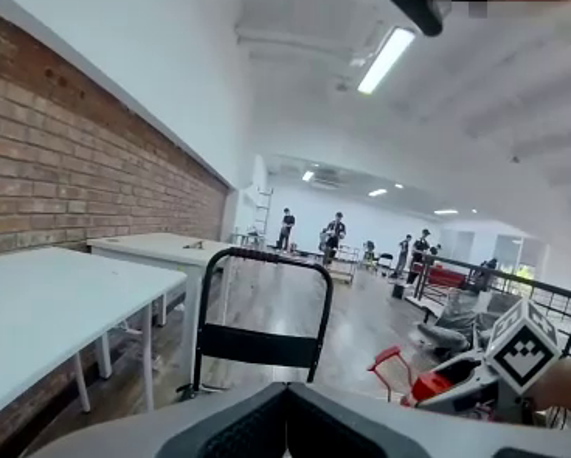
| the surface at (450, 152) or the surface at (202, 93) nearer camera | surface at (202, 93) |
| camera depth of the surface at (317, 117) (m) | 3.8 |
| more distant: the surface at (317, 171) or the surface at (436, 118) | surface at (317, 171) |
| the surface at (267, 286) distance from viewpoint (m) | 3.5 |
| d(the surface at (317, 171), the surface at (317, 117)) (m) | 1.4 |
